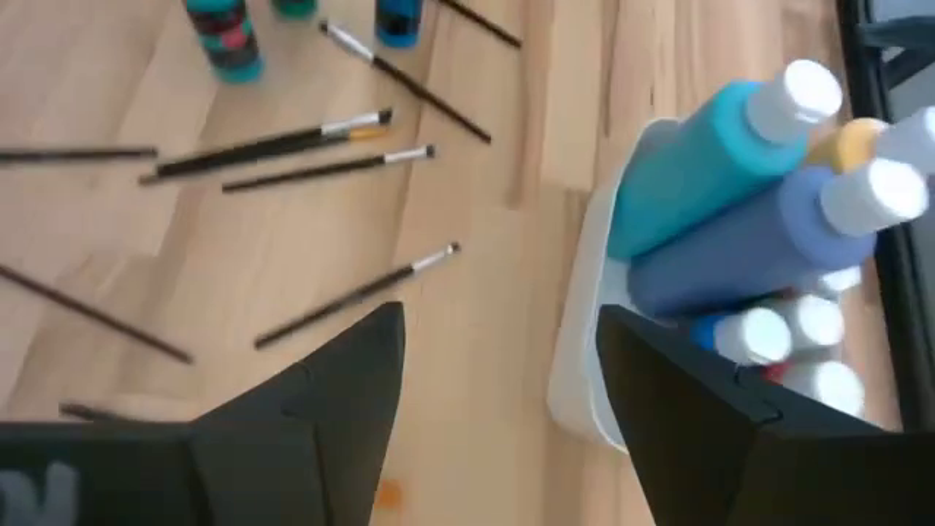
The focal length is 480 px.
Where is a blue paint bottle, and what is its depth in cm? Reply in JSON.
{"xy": [225, 53], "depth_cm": 29.4}
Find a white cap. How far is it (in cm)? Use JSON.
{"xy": [794, 103], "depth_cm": 19.1}
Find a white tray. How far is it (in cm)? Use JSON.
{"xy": [579, 403], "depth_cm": 24.6}
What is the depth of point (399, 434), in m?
0.280
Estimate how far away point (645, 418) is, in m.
0.084
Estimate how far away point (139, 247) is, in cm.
28.1
